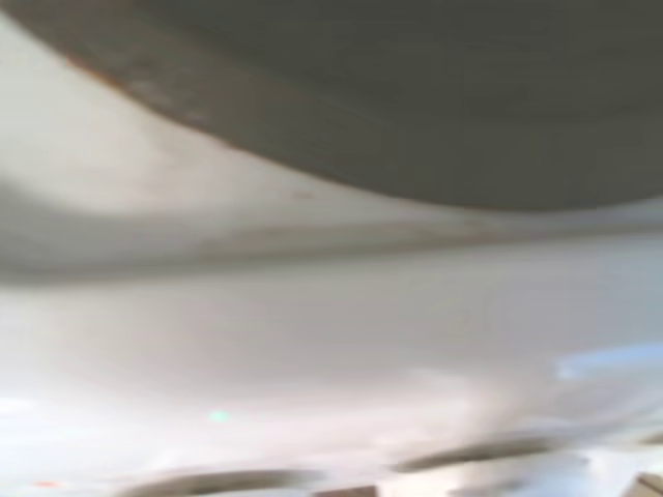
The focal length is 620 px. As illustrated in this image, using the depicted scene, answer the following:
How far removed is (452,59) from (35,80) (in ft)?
0.211

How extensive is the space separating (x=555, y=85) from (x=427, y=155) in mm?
25

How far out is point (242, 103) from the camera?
97mm

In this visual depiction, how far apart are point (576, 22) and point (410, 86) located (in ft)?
0.100

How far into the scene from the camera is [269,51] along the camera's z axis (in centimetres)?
9.7

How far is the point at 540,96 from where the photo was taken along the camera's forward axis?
0.341ft

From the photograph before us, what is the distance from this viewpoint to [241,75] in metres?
0.097

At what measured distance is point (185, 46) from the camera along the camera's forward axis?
0.314ft

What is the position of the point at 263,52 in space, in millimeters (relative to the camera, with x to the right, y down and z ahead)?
(-12, -31, 97)

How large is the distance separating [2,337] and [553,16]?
10.0 centimetres

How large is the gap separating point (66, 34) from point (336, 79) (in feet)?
0.134

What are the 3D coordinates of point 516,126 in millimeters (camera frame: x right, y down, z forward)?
(29, -21, 103)

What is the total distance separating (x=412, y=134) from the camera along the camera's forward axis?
101 mm

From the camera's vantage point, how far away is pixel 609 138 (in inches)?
4.17

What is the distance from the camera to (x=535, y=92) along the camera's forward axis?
10.4cm

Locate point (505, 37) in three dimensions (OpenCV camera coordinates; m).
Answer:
(0.027, -0.035, 0.103)

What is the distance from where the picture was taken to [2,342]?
0.091 meters
